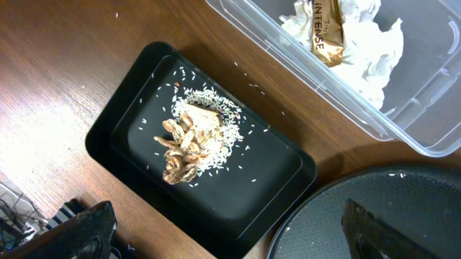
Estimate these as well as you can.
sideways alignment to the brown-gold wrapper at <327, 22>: right by 114 millimeters
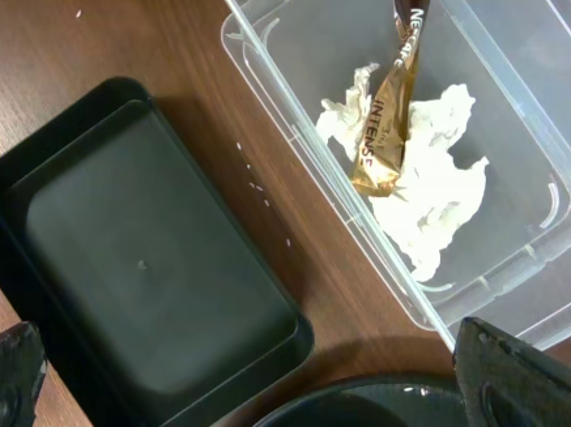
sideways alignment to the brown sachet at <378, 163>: right by 98 millimeters
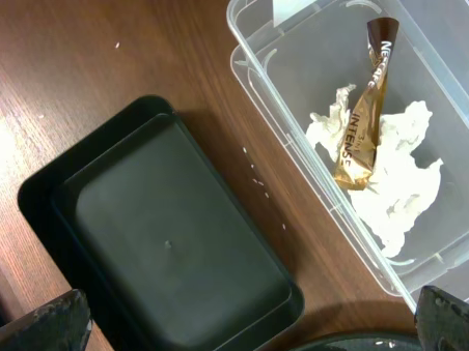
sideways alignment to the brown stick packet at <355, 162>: right by 98 millimeters
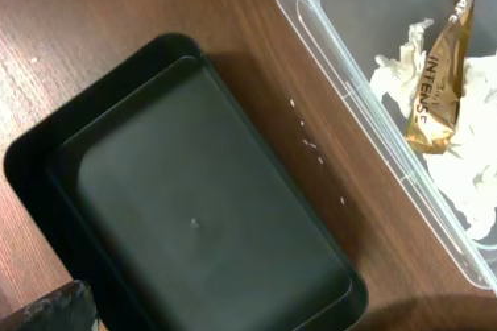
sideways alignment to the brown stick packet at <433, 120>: right by 98 millimeters
